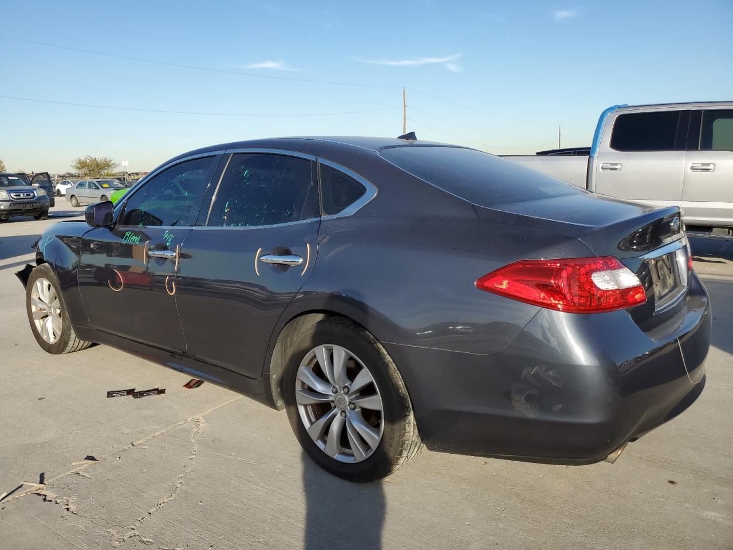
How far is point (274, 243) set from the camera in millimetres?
3080

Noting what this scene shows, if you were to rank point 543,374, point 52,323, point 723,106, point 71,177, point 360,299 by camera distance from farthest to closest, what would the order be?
point 71,177, point 723,106, point 52,323, point 360,299, point 543,374

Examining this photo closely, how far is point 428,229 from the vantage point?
8.45 ft

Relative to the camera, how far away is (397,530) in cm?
251

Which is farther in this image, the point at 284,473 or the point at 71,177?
the point at 71,177

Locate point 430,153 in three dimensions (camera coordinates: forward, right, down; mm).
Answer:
(3299, 349, -655)

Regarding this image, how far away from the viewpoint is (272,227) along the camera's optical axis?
314 centimetres

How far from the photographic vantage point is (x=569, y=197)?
3.00 m

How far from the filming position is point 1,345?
5.31m

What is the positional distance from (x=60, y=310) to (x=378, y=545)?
340cm

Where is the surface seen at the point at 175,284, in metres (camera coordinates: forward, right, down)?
(3.54, -1.11, 0.05)

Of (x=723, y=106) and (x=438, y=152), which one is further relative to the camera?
(x=723, y=106)

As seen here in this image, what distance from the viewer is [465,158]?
11.1 feet

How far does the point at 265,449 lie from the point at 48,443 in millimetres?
1239

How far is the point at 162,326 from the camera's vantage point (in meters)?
3.71

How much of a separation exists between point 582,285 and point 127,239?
9.70 ft

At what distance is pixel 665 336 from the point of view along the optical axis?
95.7 inches

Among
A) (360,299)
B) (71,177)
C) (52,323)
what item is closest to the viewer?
(360,299)

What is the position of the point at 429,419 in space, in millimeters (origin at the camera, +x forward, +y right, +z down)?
(2525, 262, 599)

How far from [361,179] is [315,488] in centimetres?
147

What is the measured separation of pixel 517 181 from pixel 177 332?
2.12 meters

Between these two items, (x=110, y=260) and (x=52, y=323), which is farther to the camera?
(x=52, y=323)

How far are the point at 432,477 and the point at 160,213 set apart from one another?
236cm
